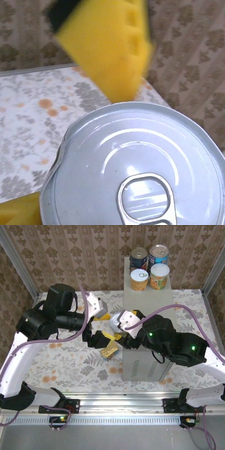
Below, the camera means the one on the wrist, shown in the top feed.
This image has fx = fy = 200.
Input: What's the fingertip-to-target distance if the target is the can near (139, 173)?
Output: 0.8 inches
